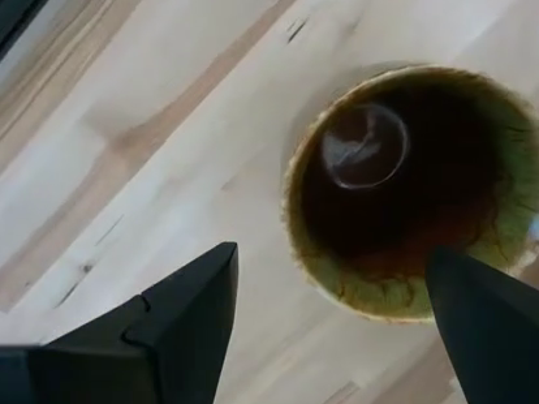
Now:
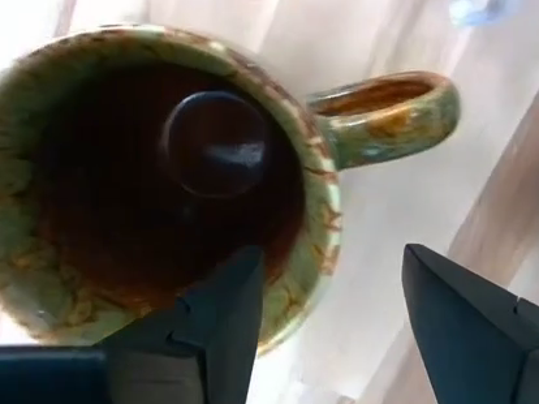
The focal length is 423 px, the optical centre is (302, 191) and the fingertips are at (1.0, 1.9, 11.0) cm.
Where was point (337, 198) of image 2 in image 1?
out of view
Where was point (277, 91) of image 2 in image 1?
out of view
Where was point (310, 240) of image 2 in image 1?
[494, 252]
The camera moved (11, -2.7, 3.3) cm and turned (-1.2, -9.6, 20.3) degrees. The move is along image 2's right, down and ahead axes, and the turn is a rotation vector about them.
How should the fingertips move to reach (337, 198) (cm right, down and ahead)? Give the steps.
Same point in image 1: out of view, so can't triangulate
Depth ≈ 11.3 cm
Right of the camera = (x − centre x) × depth / focal length = (337 − 302) × 11.3 / 423 = 0.9 cm
Down from the camera = (y − centre y) × depth / focal length = (198 − 191) × 11.3 / 423 = 0.2 cm
Offset = (right, down, depth) − fingertips = (0.9, 0.2, 11.3) − (1.0, 1.9, 11.0) = (-0.1, -1.7, 0.3) cm
If I closed now, would that point be between the fingertips? maybe
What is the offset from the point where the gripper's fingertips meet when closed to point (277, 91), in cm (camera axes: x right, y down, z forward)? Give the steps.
Same point in image 1: out of view, so can't triangulate
Depth ≈ 10.5 cm
Right of the camera = (x − centre x) × depth / focal length = (277 − 302) × 10.5 / 423 = -0.6 cm
Down from the camera = (y − centre y) × depth / focal length = (91 − 191) × 10.5 / 423 = -2.5 cm
Offset = (right, down, depth) − fingertips = (-0.6, -2.5, 10.5) − (1.0, 1.9, 11.0) = (-1.6, -4.4, -0.5) cm
If I closed now, would that point be between the fingertips? no
